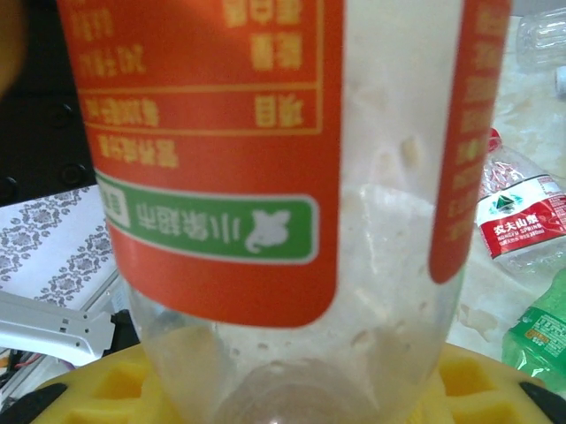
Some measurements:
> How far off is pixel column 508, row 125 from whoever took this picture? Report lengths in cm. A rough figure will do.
Somewhere near 47 cm.
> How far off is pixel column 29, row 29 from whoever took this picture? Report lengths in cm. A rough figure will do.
Somewhere near 8 cm.
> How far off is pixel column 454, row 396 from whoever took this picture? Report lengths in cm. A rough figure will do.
Somewhere near 6 cm.
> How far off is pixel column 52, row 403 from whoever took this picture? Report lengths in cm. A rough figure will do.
Somewhere near 6 cm.
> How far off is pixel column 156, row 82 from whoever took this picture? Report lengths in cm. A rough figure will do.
Somewhere near 5 cm.
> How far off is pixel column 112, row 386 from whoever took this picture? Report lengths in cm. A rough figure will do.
Somewhere near 6 cm.
